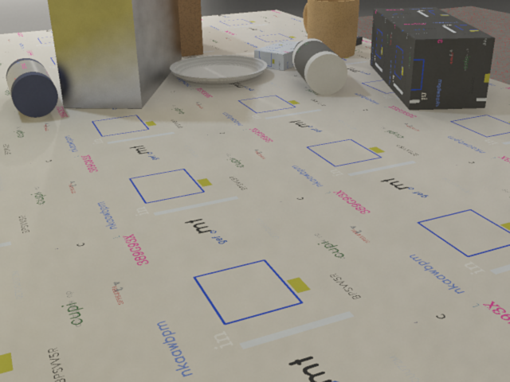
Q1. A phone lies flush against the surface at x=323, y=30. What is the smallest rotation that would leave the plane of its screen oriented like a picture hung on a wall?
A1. 2°.

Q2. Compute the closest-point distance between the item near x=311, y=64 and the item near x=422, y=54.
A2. 5.9 cm.

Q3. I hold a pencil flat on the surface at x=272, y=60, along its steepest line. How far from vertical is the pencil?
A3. 0°.

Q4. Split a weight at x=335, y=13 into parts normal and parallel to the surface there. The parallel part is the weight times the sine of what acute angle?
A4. 90°.

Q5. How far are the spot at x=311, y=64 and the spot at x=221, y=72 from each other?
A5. 16.5 cm.

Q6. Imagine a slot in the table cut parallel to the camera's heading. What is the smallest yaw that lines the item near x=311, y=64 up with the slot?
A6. 7°.

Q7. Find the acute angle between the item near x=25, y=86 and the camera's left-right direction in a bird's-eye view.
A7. 66°.

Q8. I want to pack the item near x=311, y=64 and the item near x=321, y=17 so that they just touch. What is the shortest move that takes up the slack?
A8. 6.0 cm.

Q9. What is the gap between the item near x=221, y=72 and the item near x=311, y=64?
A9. 3.6 cm.

